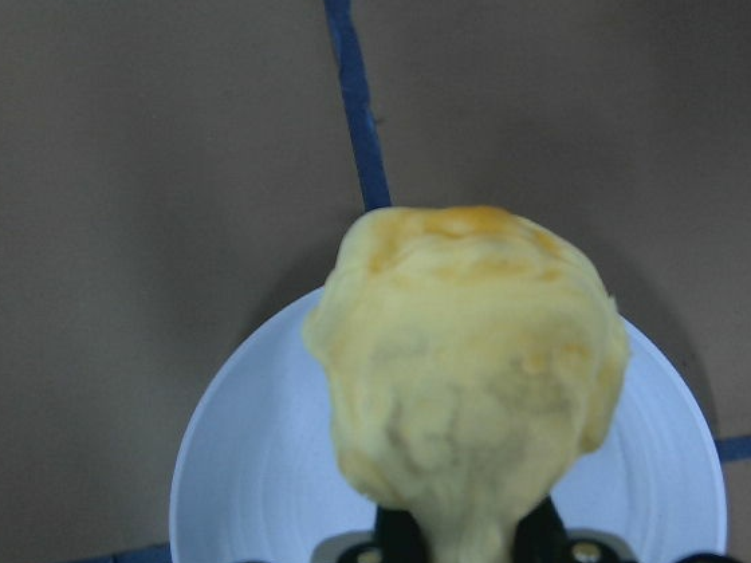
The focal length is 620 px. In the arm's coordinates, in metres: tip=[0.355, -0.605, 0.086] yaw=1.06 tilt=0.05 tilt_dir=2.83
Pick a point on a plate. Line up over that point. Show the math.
Plate: pixel (263, 493)
Where the gripper would land: (458, 503)
Gap right in the picture ≈ -0.072 m
Gap up in the picture ≈ -0.029 m
Picture right, in the arm's axes = (cos(yaw), sin(yaw)) = (cos(1.06), sin(1.06)) = (0.489, 0.872)
Picture up, in the arm's axes = (-sin(yaw), cos(yaw)) = (-0.872, 0.489)
Move = gap right · picture right + gap up · picture up = -0.072 · (0.489, 0.872) + (-0.029) · (-0.872, 0.489) = (-0.010, -0.077) m
Target = tip + move = (0.355, -0.605) + (-0.010, -0.077) = (0.345, -0.682) m
Distance to move = √((-0.010)² + (-0.077)²) = 0.078 m
Lined up to begin with (within 0.02 m)? 0.078 ≥ 0.02, so no
